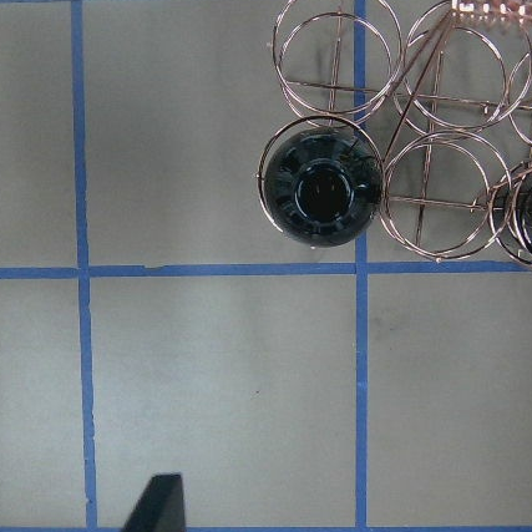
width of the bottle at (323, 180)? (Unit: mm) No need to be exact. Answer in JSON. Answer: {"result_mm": 69}
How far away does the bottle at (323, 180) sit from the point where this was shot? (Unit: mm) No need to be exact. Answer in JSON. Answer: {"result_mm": 243}
